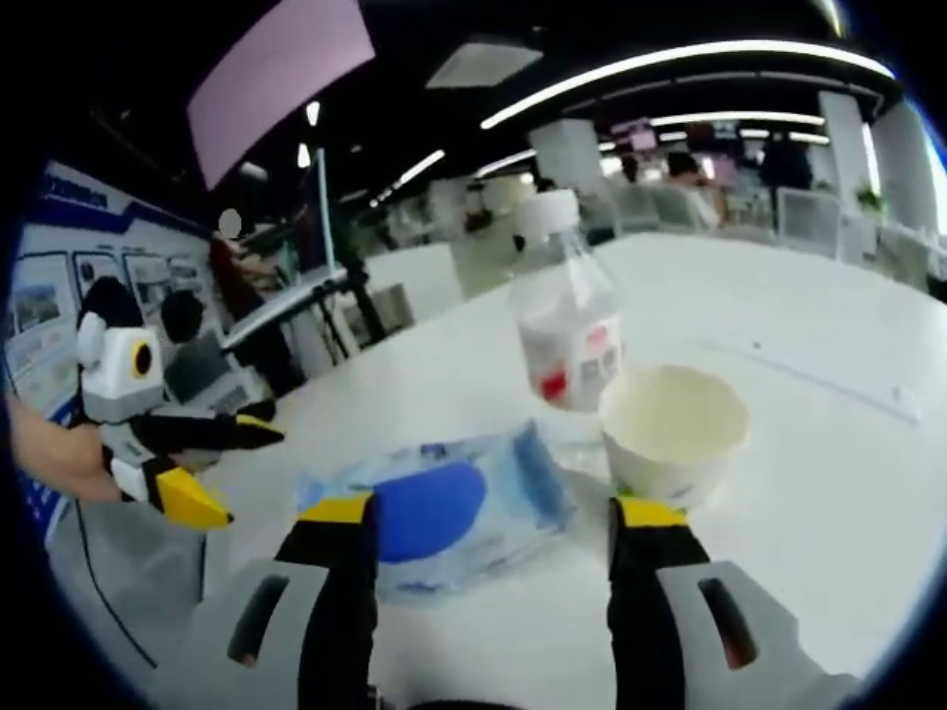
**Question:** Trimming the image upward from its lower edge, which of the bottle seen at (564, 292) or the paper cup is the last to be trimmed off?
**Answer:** the bottle

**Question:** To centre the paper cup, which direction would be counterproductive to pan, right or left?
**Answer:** left

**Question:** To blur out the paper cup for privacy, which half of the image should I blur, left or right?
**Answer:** right

